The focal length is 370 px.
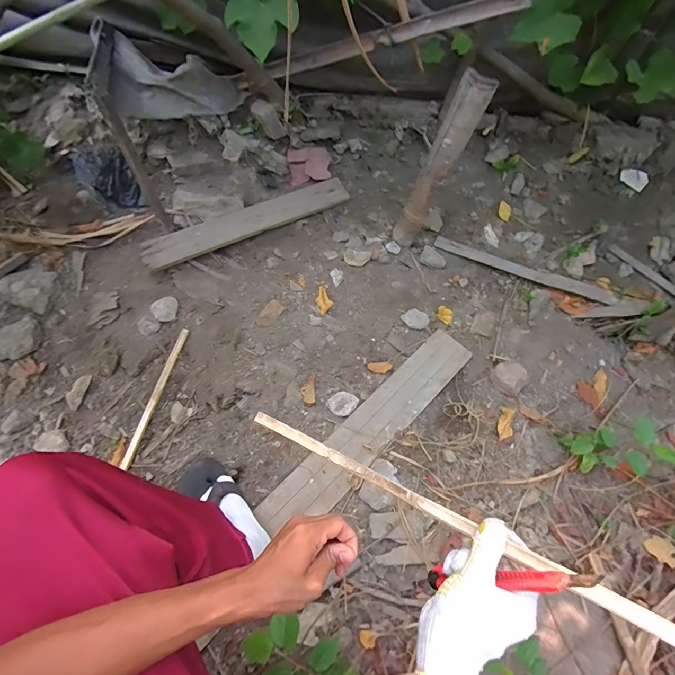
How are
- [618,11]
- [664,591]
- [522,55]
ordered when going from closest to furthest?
[664,591] → [618,11] → [522,55]

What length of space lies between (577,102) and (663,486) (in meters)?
1.112

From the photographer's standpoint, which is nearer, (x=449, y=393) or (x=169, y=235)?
(x=449, y=393)

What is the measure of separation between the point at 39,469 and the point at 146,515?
5.43 inches

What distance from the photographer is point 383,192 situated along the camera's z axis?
3.695 feet

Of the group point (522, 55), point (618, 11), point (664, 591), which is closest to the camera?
point (664, 591)

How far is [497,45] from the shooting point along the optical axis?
103.8 cm

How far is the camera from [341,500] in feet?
2.529

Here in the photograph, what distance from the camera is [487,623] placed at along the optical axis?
336mm

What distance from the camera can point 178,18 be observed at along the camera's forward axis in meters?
0.825

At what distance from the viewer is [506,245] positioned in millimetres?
1090

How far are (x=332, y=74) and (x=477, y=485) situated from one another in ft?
3.977

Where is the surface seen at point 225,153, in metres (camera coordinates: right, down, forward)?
(-0.339, -0.555, 1.118)

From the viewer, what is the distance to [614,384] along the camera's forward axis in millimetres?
909

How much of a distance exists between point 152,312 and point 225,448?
385mm

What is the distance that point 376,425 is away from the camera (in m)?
0.842

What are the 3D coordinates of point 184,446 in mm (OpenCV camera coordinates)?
(-340, 243, 819)

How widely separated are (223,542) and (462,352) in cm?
66.5

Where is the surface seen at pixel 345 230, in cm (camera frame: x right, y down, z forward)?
(2.4, -30.9, 106.8)

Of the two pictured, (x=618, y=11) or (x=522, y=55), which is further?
(x=522, y=55)

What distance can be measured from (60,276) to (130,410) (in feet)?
1.361

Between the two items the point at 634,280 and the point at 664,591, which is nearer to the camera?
the point at 664,591

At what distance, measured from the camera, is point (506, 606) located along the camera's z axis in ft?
1.113
